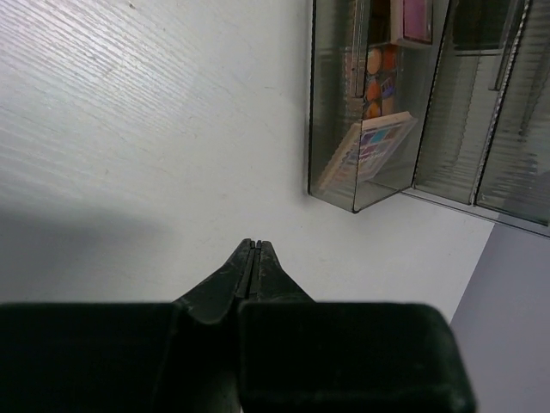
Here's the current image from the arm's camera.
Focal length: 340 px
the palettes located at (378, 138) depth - 0.270 m.
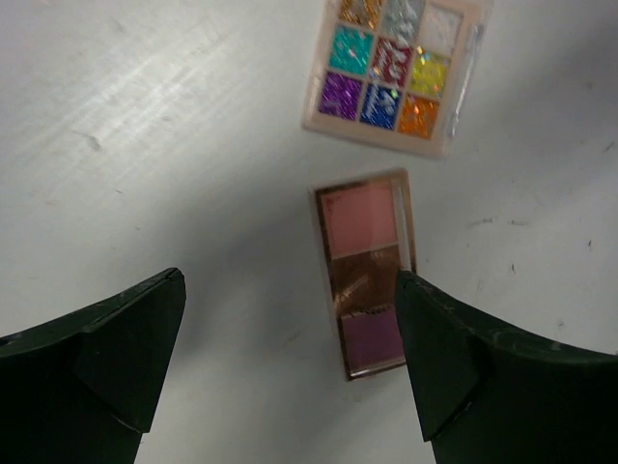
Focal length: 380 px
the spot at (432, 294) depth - 0.113 m.
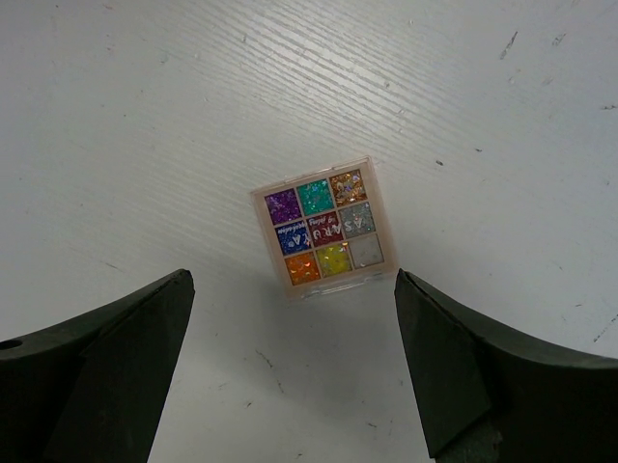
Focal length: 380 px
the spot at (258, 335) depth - 0.242 m.
